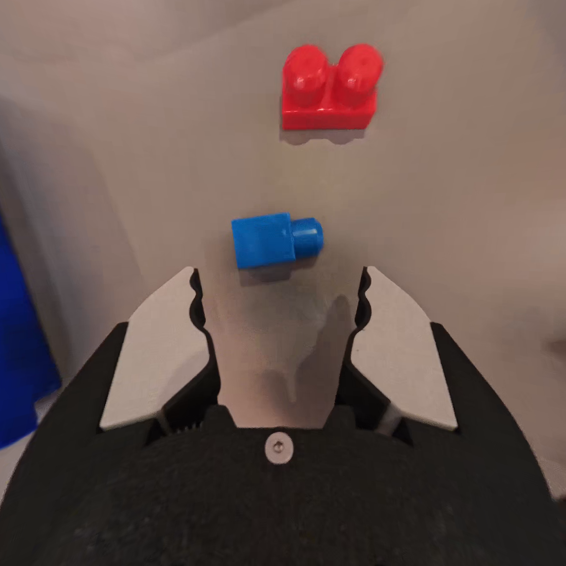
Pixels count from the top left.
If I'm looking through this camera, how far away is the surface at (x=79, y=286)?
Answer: 0.188 m
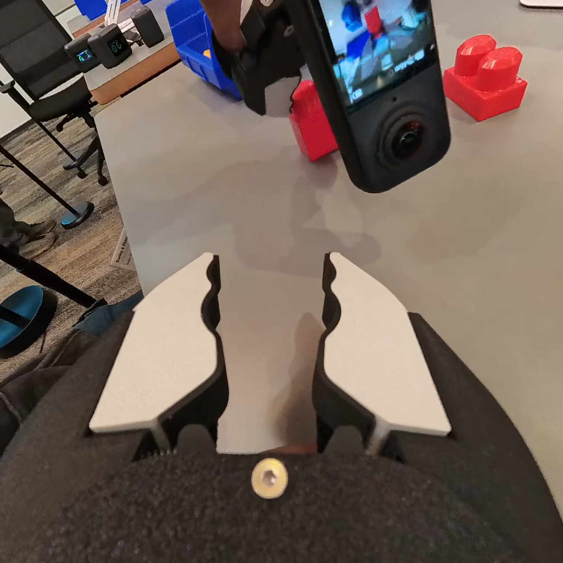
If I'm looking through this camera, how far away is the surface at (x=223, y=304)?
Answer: 0.216 m
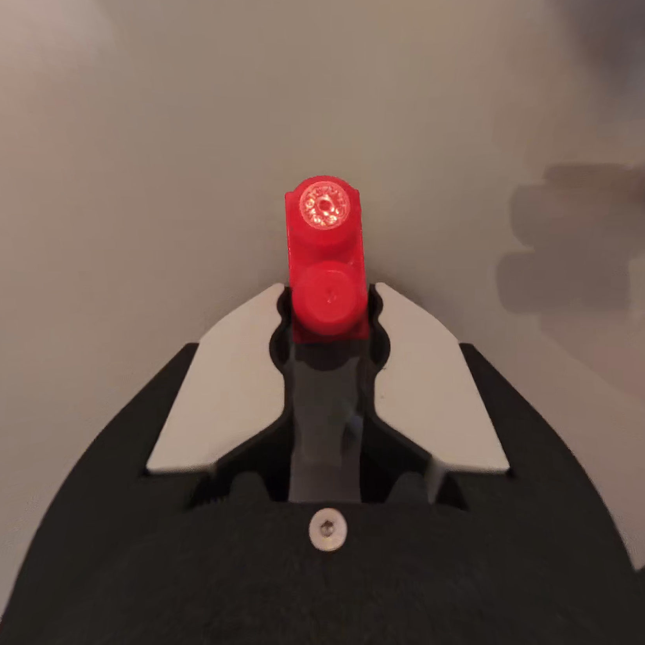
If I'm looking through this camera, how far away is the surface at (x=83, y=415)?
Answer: 0.145 m
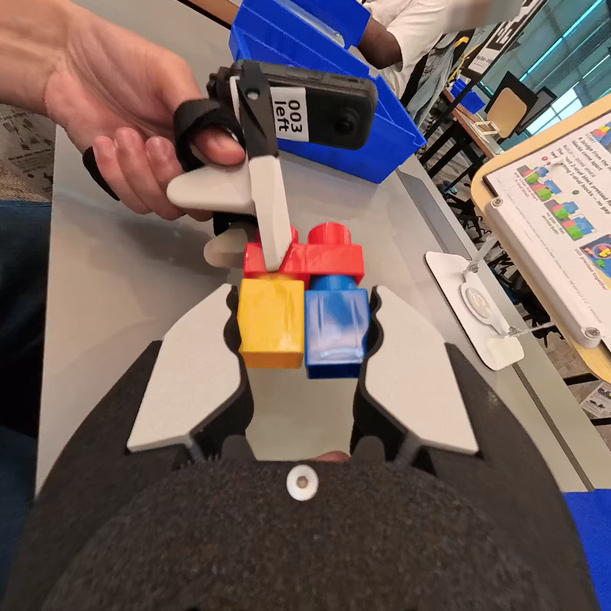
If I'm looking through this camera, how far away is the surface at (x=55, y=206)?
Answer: 0.194 m
